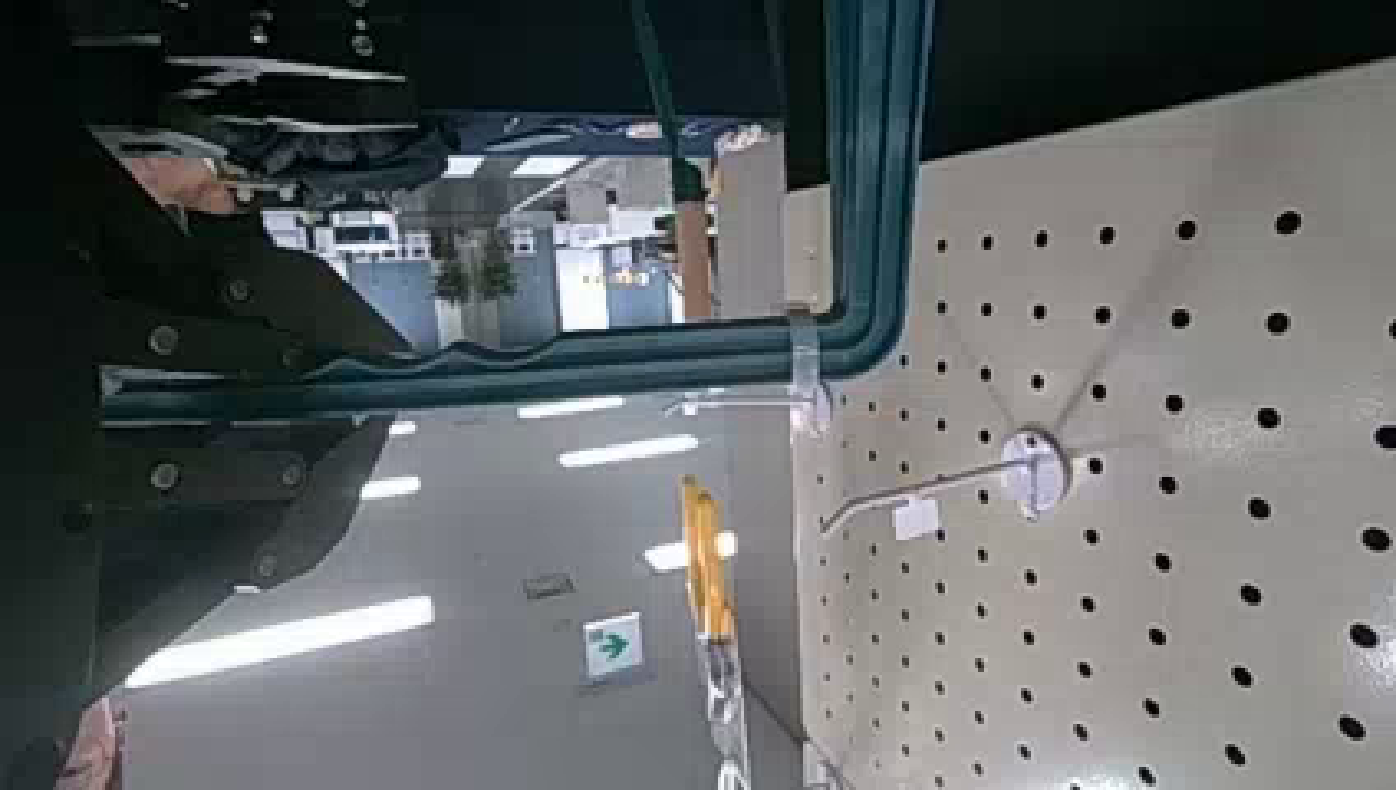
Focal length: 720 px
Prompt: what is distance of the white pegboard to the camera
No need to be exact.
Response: About 23 centimeters

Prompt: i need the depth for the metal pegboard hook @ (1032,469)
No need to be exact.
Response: About 30 centimeters

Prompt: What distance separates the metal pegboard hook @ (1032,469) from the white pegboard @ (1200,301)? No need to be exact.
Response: About 9 centimeters

